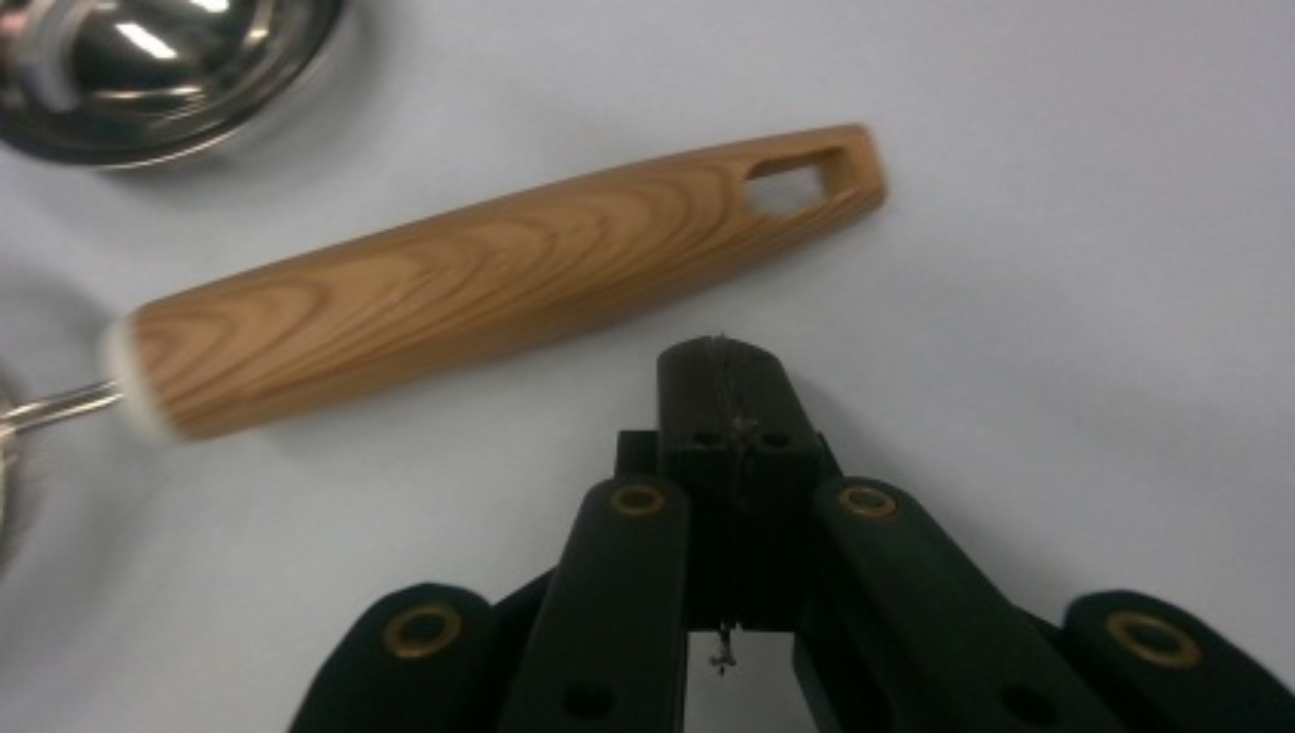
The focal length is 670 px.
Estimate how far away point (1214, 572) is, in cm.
11.0
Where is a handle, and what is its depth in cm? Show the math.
Pixel: (496, 276)
Endpoints: (122, 387), (875, 165)
Apparent size = sqrt((875 - 122)**2 + (387 - 165)**2) = 785 px
True size ~ 11.9 cm
Distance = focal length * true size / apparent size = 670 * 11.9 / 785 = 10.2 cm
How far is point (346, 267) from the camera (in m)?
0.091
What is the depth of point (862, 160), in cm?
11.5
